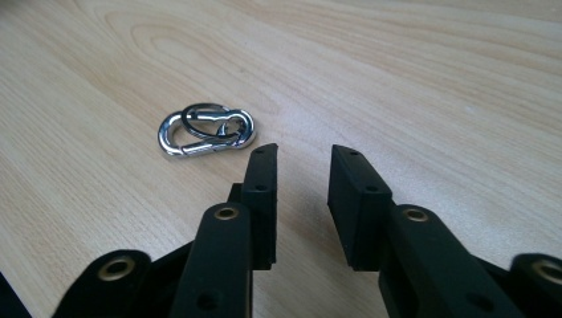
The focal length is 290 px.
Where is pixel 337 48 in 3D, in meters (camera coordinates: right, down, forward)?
(0.031, -0.060, 0.155)

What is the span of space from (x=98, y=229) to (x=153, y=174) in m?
0.03

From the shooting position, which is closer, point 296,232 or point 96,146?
point 296,232

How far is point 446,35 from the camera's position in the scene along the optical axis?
0.486 ft

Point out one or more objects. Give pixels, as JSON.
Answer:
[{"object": "dark ring", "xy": [204, 130]}]

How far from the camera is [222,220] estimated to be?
6.8cm

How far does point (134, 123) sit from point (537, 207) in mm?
184

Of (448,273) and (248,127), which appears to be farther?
(248,127)

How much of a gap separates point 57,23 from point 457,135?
0.27m

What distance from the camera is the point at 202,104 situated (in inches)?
5.80

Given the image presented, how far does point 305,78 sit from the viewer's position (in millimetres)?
150

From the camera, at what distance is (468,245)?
0.10 meters

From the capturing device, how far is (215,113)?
0.461 feet

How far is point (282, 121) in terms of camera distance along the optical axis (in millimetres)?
140

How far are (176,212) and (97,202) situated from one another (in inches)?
1.66

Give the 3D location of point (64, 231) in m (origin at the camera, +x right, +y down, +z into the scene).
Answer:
(-0.100, 0.034, 0.132)

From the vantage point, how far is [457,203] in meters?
0.11

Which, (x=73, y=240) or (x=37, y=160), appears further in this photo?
(x=37, y=160)
